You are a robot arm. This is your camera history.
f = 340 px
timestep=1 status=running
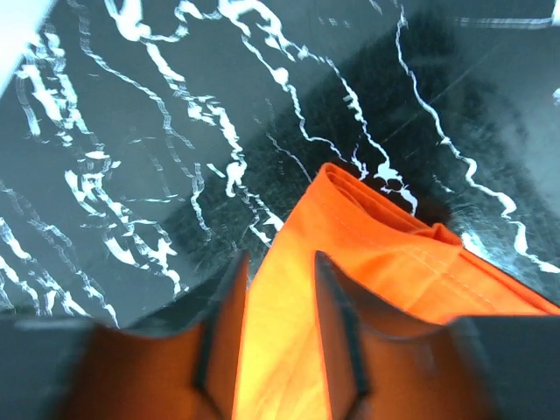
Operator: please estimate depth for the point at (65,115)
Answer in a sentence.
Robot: In camera coordinates, the point at (65,115) has a depth of 22.2 cm.
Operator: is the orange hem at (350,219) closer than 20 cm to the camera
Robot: yes
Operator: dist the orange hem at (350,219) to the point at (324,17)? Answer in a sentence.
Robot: As the crow flies, the orange hem at (350,219) to the point at (324,17) is 9.1 cm.
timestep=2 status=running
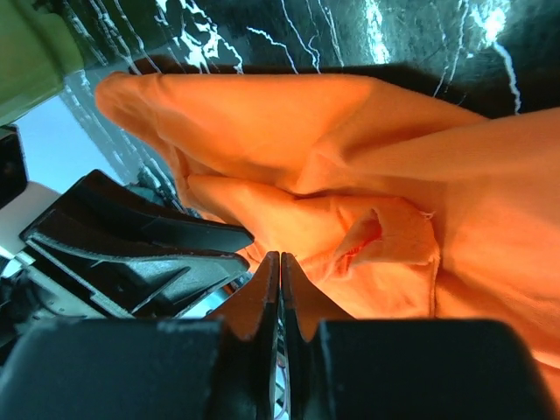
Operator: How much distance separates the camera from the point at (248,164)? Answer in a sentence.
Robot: Seen from the camera, the point at (248,164) lies at a depth of 20.1 cm.
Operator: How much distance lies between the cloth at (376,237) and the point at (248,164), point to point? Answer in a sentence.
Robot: In the real scene, the cloth at (376,237) and the point at (248,164) are separated by 9.3 cm, point to point.
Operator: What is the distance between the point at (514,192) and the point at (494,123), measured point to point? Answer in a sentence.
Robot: The distance of the point at (514,192) from the point at (494,123) is about 2.4 cm.
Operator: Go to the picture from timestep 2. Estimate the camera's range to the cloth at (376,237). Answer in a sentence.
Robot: From where the picture was taken, the cloth at (376,237) is about 14.0 cm away.
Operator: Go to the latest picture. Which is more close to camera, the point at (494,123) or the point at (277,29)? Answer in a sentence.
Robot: Of the point at (494,123) and the point at (277,29), nearest the camera position is the point at (494,123).
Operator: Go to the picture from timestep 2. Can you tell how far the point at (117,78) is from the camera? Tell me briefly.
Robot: The point at (117,78) is at a depth of 23.9 cm.
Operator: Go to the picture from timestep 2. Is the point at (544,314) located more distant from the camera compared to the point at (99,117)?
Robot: no
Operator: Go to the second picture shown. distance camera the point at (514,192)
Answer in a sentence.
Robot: Measured from the camera, the point at (514,192) is 9.6 cm away.
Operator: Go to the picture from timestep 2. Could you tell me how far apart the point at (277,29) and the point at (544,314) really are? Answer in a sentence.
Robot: A straight line from the point at (277,29) to the point at (544,314) would be 13.8 cm long.
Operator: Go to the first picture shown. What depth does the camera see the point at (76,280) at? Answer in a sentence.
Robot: In camera coordinates, the point at (76,280) has a depth of 27.5 cm.
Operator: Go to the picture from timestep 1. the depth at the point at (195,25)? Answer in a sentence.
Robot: Seen from the camera, the point at (195,25) lies at a depth of 17.3 cm.
